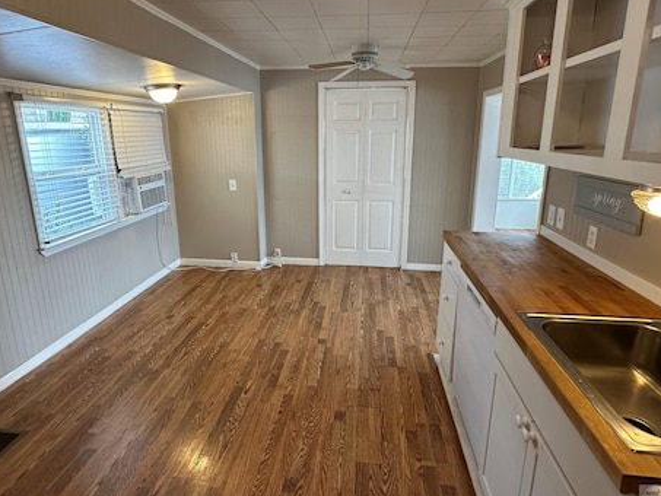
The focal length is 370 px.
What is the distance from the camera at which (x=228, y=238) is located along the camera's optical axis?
468 centimetres

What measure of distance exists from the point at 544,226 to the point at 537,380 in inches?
67.8

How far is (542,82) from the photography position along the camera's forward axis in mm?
1960

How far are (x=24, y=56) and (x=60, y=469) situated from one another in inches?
85.7

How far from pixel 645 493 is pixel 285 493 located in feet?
5.04

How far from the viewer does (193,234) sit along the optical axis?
4736mm

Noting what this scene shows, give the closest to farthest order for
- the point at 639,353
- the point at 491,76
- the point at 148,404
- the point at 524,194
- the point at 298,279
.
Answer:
the point at 639,353 → the point at 148,404 → the point at 491,76 → the point at 298,279 → the point at 524,194

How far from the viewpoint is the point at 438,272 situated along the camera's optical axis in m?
4.70

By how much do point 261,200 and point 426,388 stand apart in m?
2.89

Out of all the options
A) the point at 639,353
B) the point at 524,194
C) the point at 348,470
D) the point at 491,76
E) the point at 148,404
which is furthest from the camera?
the point at 524,194

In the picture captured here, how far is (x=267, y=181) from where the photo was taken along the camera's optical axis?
4.66 meters

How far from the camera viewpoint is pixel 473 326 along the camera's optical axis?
198 centimetres

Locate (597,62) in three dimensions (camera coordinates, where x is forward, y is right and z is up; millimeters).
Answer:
(1481, 1081, 761)

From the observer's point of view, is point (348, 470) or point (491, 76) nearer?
point (348, 470)

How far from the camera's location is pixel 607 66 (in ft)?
4.97

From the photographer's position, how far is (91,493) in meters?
1.88

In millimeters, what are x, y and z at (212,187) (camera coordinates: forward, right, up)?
(4491, -1461, 761)

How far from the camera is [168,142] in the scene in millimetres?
4324

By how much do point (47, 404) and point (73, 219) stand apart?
4.71 feet

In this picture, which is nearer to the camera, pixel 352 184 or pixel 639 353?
pixel 639 353

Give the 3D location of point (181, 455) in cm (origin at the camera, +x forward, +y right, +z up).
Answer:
(210, -81, -112)

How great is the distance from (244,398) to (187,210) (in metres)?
2.86

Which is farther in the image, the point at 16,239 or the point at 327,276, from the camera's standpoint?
the point at 327,276
